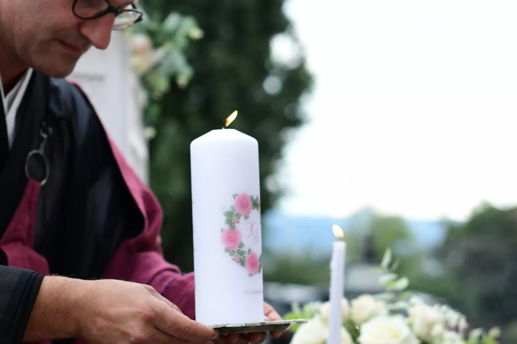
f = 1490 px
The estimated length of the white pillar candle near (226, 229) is 0.2 m.
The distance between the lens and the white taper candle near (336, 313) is 1.9 m.
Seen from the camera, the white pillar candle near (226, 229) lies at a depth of 1.5 m.
